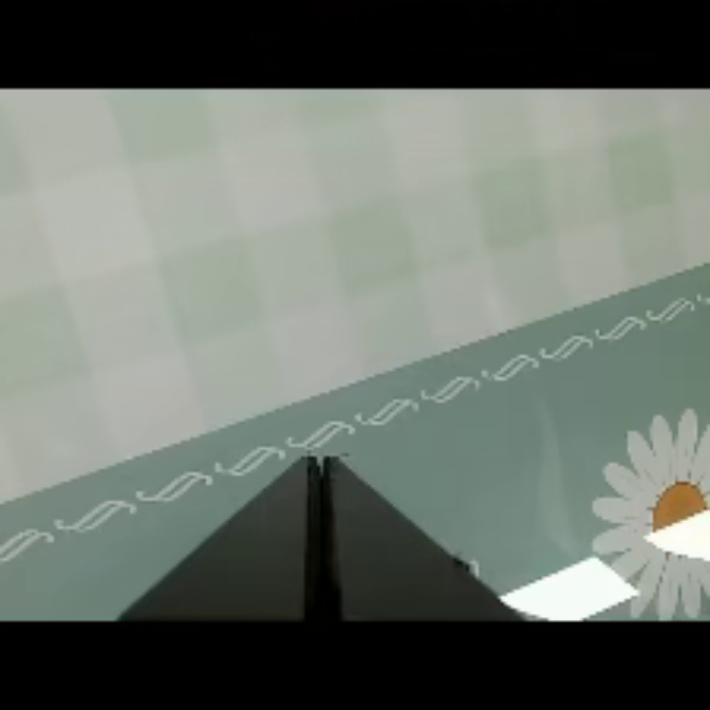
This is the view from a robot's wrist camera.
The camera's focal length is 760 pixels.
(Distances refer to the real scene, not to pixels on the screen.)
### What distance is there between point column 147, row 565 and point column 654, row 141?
Best guess: 13.1 inches.

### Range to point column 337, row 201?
Its depth is about 13.7 inches.

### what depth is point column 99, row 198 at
Point column 99, row 198 sits about 12.3 inches away.

